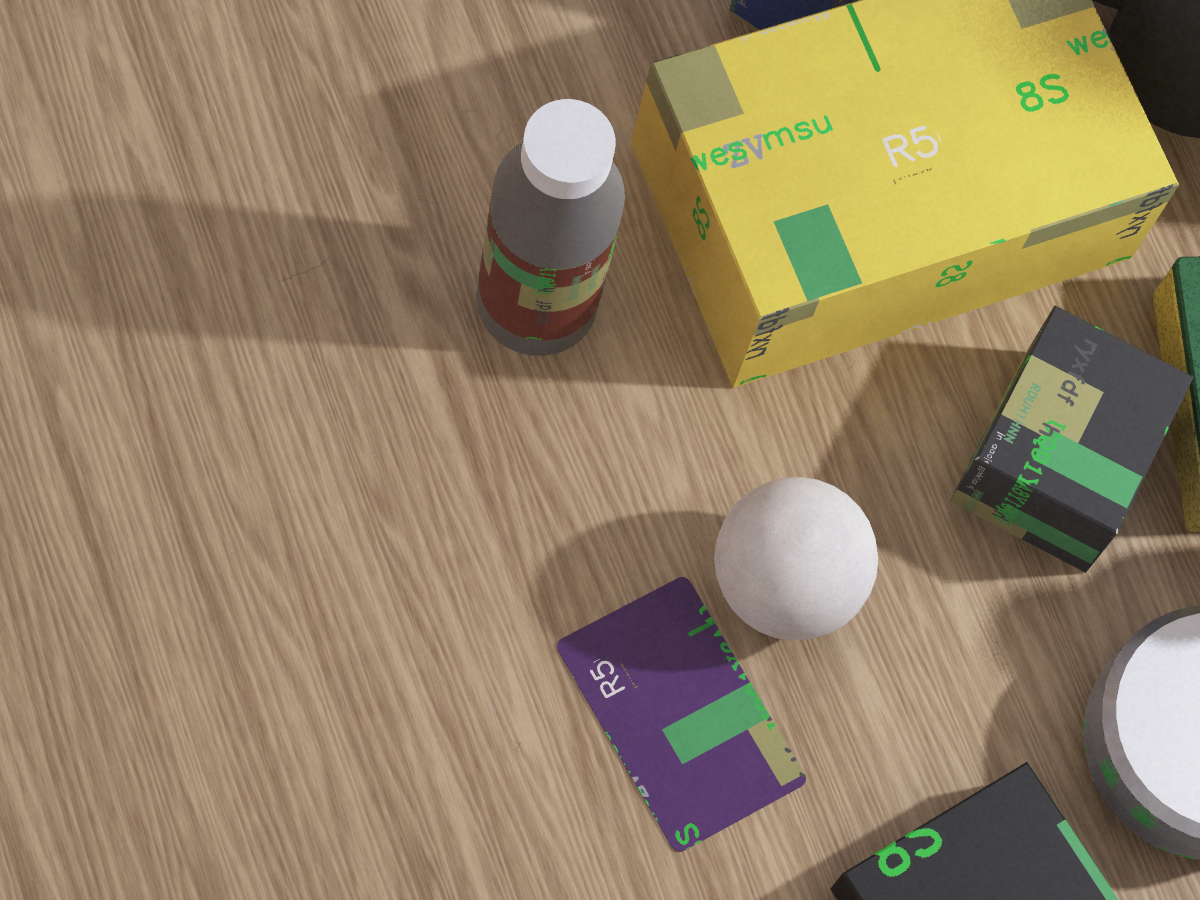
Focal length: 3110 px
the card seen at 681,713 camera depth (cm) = 108.6
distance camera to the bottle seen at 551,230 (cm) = 103.4
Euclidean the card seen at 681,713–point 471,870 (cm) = 9.2
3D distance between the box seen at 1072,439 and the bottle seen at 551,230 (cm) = 20.2
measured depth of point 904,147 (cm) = 109.7
